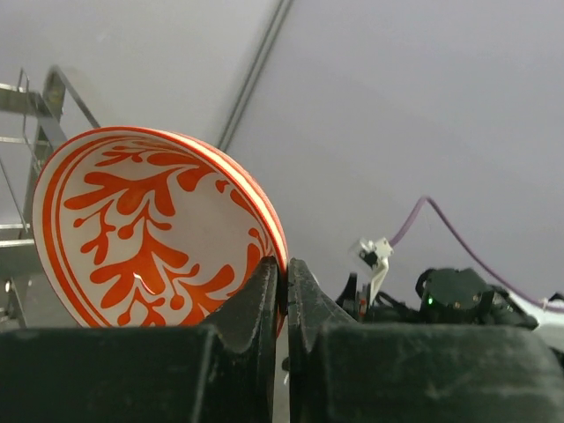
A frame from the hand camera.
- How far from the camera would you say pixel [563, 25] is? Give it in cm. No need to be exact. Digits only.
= 65
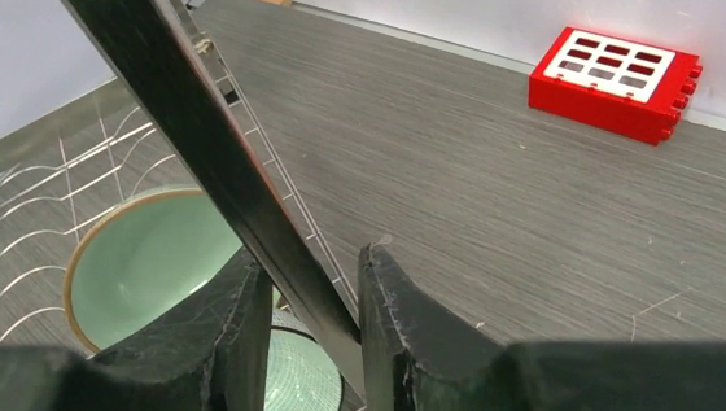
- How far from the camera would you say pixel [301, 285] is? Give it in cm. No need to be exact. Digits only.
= 11
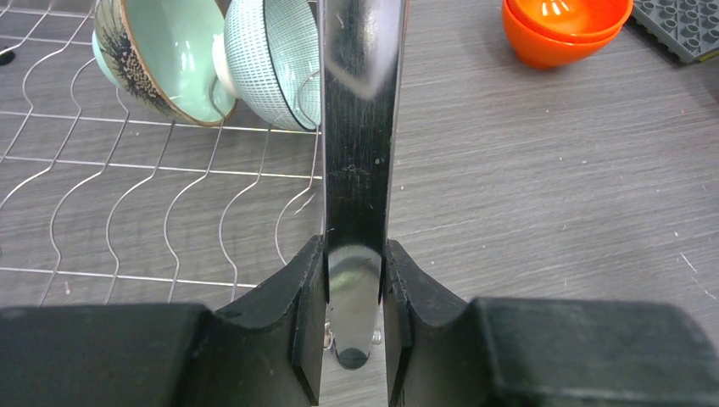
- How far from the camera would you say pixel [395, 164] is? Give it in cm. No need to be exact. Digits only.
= 33
